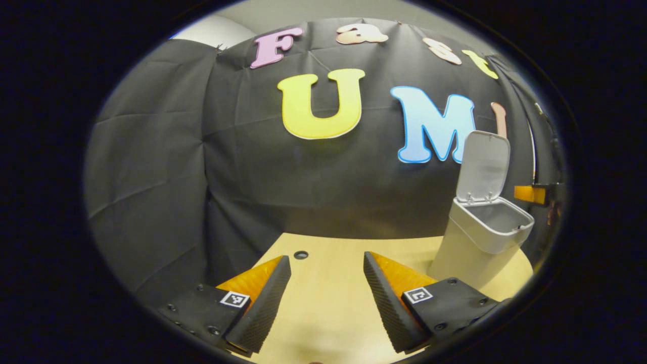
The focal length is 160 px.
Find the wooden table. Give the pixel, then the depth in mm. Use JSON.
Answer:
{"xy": [328, 308], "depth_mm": 332}

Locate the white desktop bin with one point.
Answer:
[480,242]

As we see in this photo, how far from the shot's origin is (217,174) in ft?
2.52

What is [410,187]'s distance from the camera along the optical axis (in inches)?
22.64

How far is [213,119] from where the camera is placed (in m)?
0.70

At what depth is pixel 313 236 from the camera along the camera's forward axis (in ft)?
2.39

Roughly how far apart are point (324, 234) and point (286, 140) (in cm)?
49.9

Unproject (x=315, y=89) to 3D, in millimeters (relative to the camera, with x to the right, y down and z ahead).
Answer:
(-35, -465, 568)

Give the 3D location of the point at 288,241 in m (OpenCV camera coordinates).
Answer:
(-0.160, 0.289, 0.698)

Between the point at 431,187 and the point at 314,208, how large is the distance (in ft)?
1.67

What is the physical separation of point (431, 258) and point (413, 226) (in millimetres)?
189

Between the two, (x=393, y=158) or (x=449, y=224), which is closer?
(x=449, y=224)

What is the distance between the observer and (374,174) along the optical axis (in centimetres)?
59.5

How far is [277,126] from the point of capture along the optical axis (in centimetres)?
63.6

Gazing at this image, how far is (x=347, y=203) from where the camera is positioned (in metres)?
0.65

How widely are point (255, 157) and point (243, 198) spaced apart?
0.25m

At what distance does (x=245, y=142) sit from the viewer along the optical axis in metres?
0.69

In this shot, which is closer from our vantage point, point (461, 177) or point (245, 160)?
point (461, 177)

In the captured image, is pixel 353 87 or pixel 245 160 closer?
pixel 353 87
